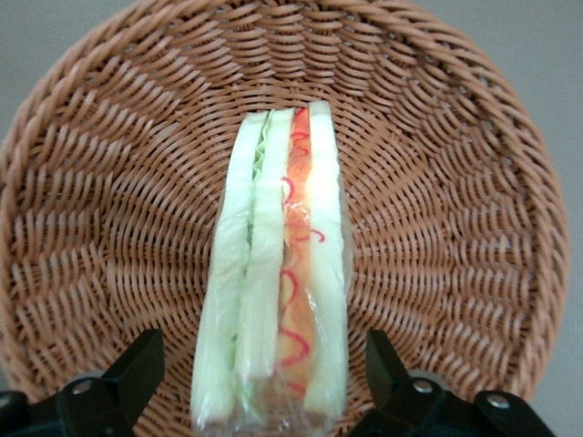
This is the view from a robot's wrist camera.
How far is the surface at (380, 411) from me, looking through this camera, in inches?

3.5

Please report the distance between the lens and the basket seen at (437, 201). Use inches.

8.4

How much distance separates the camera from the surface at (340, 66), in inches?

7.6

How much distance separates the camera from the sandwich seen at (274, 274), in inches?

4.7

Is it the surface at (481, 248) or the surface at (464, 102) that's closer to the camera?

surface at (464, 102)

